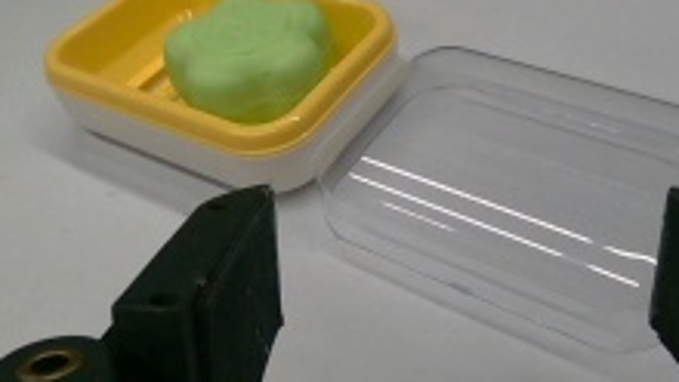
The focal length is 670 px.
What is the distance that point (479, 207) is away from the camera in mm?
238

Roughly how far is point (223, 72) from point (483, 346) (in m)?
0.131

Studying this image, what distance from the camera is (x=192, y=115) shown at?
0.243 m

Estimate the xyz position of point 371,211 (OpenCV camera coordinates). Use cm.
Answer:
(1.3, 0.7, 24.5)

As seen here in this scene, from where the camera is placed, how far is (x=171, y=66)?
26.4 cm

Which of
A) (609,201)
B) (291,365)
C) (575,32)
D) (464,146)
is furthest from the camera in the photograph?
(575,32)

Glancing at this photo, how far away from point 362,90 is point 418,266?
0.072m

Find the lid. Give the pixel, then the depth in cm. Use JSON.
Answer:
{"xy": [529, 195], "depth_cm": 23.8}

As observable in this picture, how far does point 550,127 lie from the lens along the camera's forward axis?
260mm

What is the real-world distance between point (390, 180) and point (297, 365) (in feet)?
0.266

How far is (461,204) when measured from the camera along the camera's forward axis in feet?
0.788

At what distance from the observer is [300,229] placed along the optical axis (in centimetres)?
24.6

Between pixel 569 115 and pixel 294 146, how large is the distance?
0.368ft

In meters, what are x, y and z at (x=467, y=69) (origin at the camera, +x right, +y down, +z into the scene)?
(0.057, -0.054, 0.294)

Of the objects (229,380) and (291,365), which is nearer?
(229,380)

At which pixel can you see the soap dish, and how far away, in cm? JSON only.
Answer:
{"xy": [220, 72], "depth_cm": 24.6}

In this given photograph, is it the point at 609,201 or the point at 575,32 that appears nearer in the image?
the point at 609,201

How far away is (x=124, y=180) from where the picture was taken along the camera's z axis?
0.280m

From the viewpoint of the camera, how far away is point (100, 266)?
250 mm
